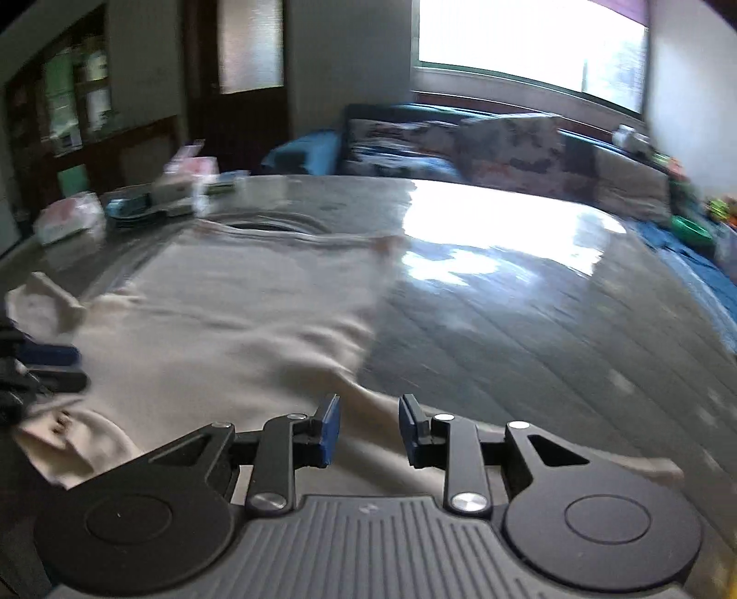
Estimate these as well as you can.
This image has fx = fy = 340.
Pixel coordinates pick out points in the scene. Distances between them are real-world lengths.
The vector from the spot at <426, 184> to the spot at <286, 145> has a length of 45 inches.
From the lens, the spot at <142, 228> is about 17 inches away.
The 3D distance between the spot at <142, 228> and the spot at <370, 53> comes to 77 inches.
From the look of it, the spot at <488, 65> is 82 inches from the camera.
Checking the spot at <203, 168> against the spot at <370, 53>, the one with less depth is the spot at <203, 168>.
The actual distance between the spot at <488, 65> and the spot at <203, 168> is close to 106 inches.
